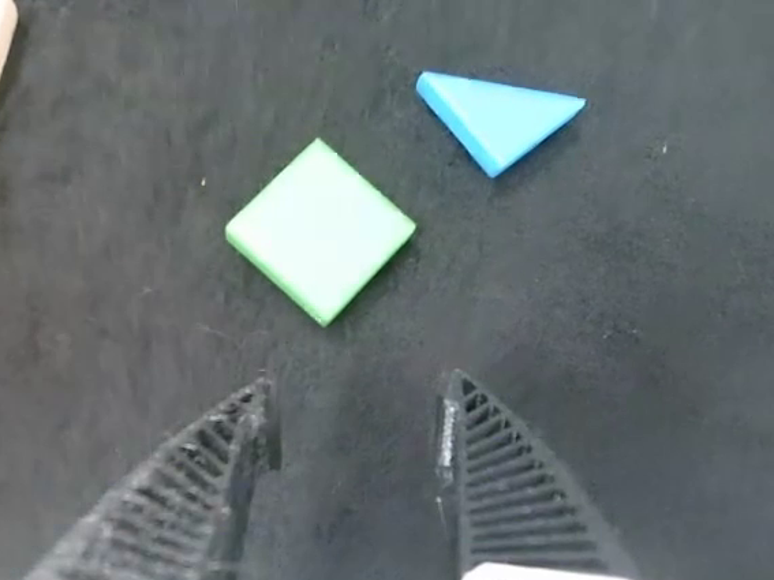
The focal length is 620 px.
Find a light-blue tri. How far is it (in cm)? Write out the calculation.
Position in the image: (501, 112)
Opposite edges: (486, 174), (502, 84)
Size in pixels = √((502 - 486)² + (174 - 84)²) = 91 px
Physical size ≈ 2.5 cm
Depth = focal length × physical size / size in pixels = 620 × 2.5 / 91 = 17.0 cm
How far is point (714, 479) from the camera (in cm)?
16.7
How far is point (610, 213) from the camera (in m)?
0.18
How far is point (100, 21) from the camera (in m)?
0.17
